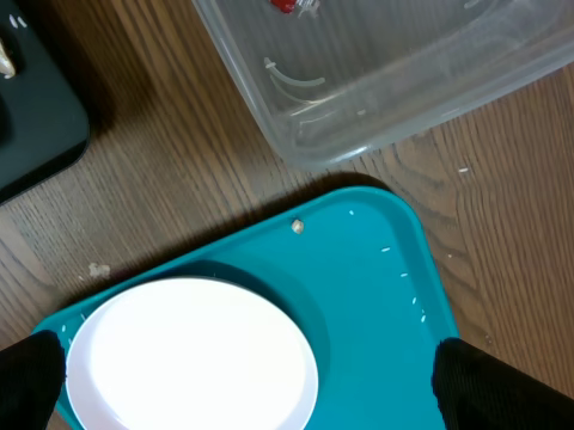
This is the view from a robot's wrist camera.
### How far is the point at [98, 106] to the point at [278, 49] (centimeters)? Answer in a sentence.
The direct distance between the point at [98, 106] and the point at [278, 49] works out to 11.7 cm.

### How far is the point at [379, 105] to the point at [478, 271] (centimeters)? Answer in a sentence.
The direct distance between the point at [379, 105] and the point at [478, 271] works out to 15.2 cm.

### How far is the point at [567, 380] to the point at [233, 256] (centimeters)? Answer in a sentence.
The direct distance between the point at [567, 380] and the point at [233, 256] works out to 31.0 cm.

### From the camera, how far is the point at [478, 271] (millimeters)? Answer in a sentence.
In this image, the depth of the point at [478, 271] is roughly 307 mm.

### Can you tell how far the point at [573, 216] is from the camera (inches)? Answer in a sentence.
From the viewpoint of this photo, the point at [573, 216] is 11.8 in away.

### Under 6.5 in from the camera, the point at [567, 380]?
no

